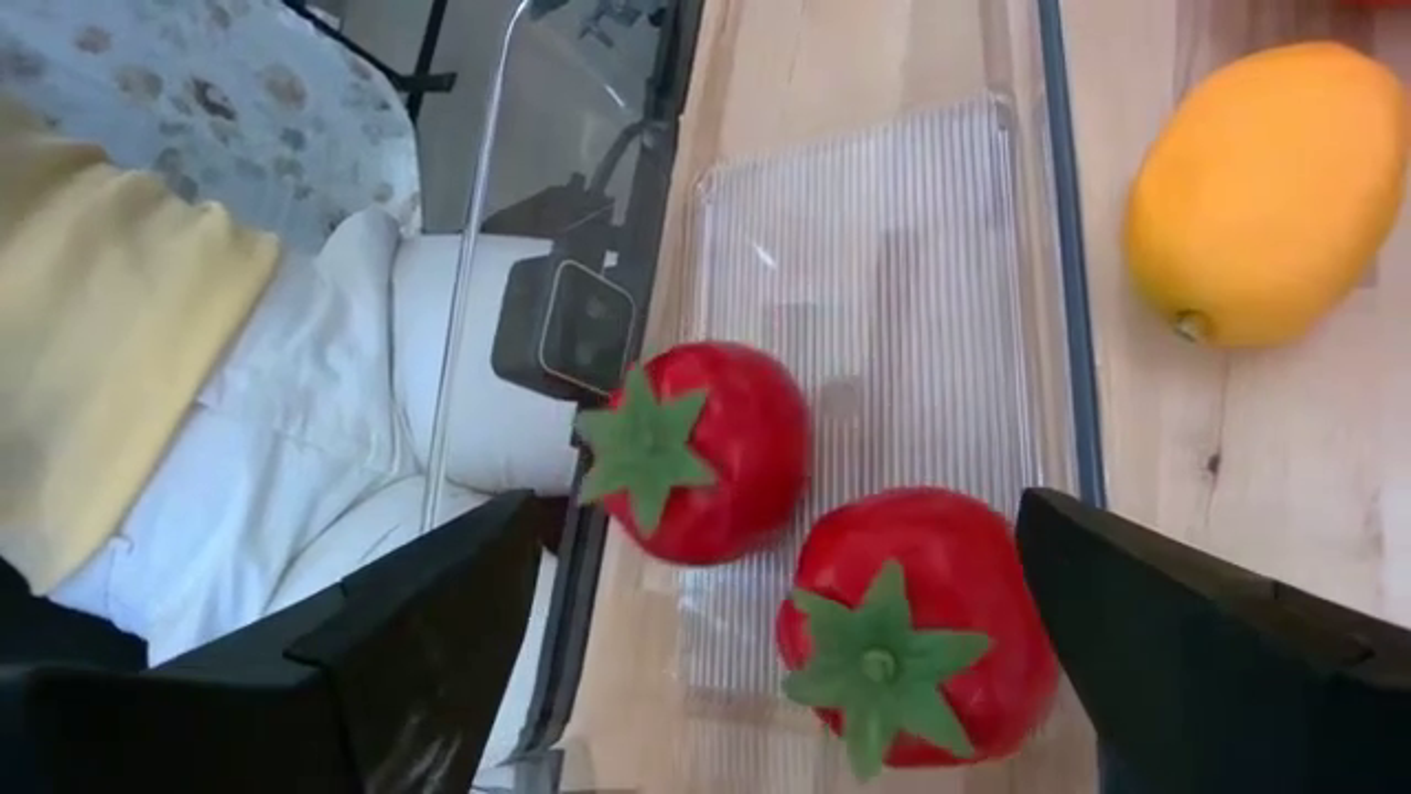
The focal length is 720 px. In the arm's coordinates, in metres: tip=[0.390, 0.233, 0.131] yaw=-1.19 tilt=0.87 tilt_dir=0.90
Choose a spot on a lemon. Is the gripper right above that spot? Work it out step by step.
Lemon: at (1266, 188)
Going straight down, the gripper lands at: (899, 571)
Error right in the picture ≈ 0.084 m
Error up in the picture ≈ 0.078 m
Picture right, in the arm's axes = (cos(yaw), sin(yaw)) = (cos(-1.19), sin(-1.19)) = (0.372, -0.928)
Picture up, in the arm's axes = (-sin(yaw), cos(yaw)) = (0.928, 0.372)
Move = error right × picture right + error up × picture up = 0.084 × (0.372, -0.928) + 0.078 × (0.928, 0.372) = (0.104, -0.049) m
New position = tip + move = (0.390, 0.233) + (0.104, -0.049) = (0.494, 0.184) m
Distance to move = √(0.104² + (-0.049)²) = 0.115 m
Lined up (within 0.02 m)? 0.115 ≥ 0.02, so no
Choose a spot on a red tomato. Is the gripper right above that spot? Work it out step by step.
Red tomato: at (697, 437)
Going straight down, the gripper lands at: (899, 571)
Error right in the picture ≈ -0.053 m
Error up in the picture ≈ 0.040 m
Picture right, in the arm's axes = (cos(yaw), sin(yaw)) = (cos(-1.19), sin(-1.19)) = (0.372, -0.928)
Picture up, in the arm's axes = (-sin(yaw), cos(yaw)) = (0.928, 0.372)
Move = error right × picture right + error up × picture up = -0.053 × (0.372, -0.928) + 0.040 × (0.928, 0.372) = (0.017, 0.064) m
New position = tip + move = (0.390, 0.233) + (0.017, 0.064) = (0.407, 0.297) m
Distance to move = √(0.017² + 0.064²) = 0.066 m
Lined up (within 0.02 m)? 0.066 ≥ 0.02, so no
